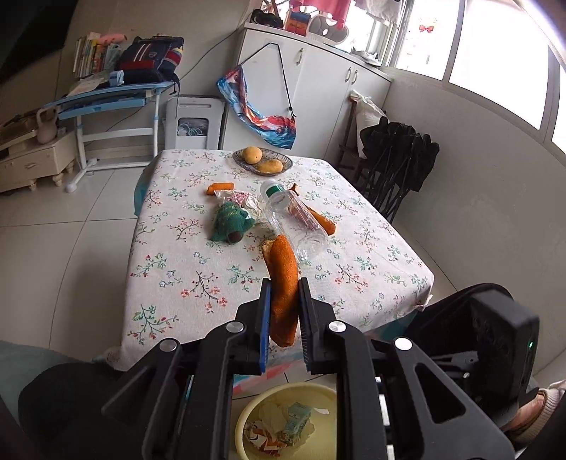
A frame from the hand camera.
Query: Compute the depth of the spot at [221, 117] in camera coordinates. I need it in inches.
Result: The spot at [221, 117] sits about 46.5 inches away.
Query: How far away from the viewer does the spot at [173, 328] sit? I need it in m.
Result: Close to 0.182 metres.
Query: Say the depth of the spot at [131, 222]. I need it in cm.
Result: Somewhere near 83.7 centimetres.
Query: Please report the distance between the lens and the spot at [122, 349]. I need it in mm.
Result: Maybe 148 millimetres.
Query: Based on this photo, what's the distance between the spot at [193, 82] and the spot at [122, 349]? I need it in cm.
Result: Close to 154.2 centimetres.
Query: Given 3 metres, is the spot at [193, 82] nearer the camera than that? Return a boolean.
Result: True
